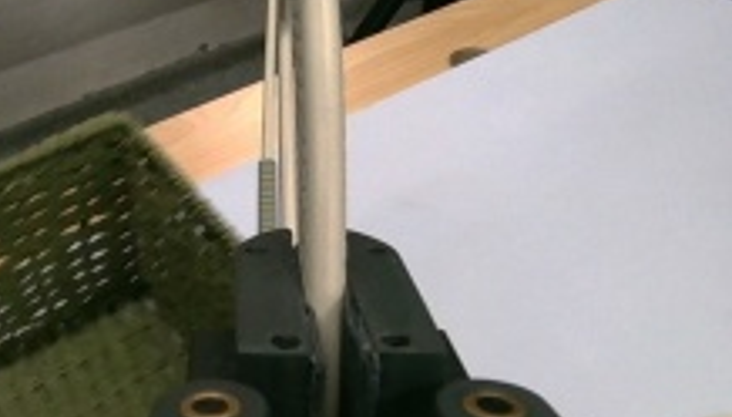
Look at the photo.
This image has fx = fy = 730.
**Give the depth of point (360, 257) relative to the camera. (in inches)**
It's roughly 4.0 in from the lens.

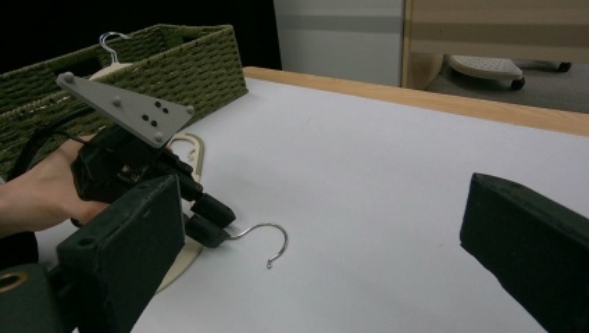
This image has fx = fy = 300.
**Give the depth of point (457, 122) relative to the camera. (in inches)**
It's roughly 15.3 in from the lens.

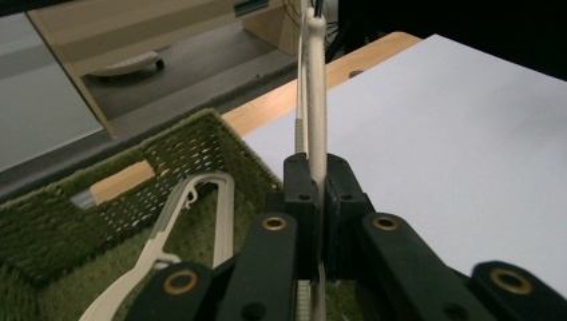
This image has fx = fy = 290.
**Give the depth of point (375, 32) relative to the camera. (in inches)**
It's roughly 60.6 in from the lens.

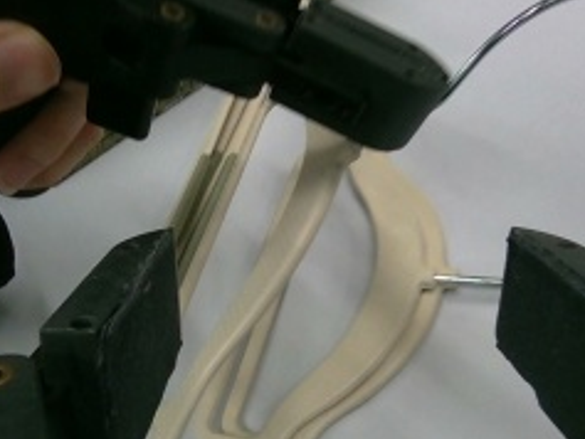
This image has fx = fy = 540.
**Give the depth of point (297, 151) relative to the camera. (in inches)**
It's roughly 11.3 in from the lens.

